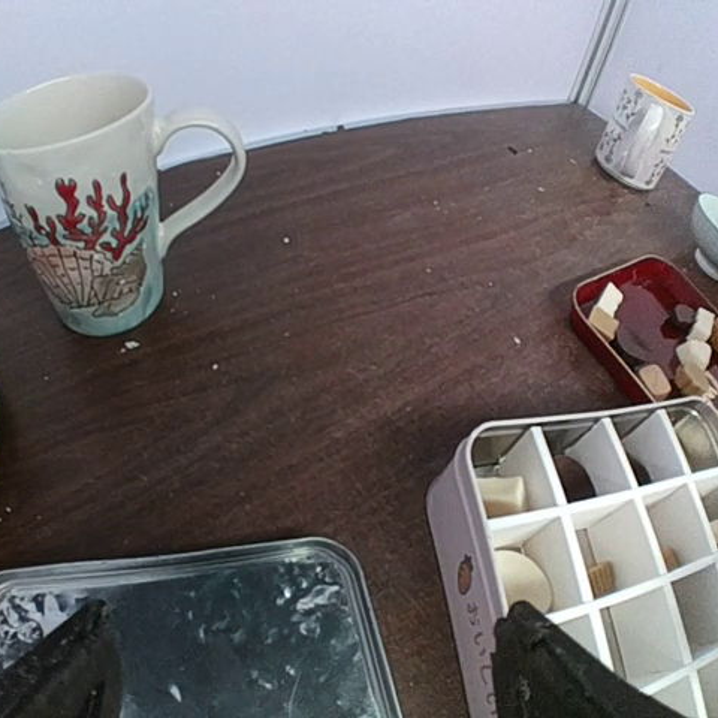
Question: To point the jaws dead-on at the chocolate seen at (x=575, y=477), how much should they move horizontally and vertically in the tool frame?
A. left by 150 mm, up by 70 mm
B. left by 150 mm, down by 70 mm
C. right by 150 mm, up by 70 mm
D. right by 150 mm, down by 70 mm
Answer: D.

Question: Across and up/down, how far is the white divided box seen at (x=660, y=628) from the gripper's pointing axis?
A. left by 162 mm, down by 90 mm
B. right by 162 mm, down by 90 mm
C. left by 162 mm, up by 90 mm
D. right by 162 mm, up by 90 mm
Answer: B.

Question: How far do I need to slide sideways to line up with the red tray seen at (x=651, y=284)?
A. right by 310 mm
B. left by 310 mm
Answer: A.

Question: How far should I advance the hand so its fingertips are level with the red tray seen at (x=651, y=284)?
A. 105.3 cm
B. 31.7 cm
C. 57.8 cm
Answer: B.

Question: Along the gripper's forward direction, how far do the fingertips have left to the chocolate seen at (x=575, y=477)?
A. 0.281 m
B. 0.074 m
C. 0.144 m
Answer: C.

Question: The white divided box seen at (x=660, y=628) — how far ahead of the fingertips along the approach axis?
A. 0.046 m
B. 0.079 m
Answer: A.

